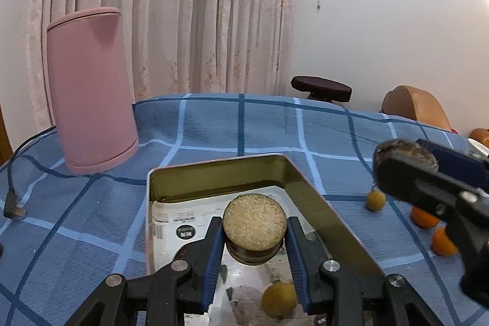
Is the small cork-lidded jar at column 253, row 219 narrow enough to grasp if the fingers open to 5 cm?
yes
With respect to the picture, does the small cork-lidded jar head down or up to reach the yellowish fruit at column 279, row 297?
down
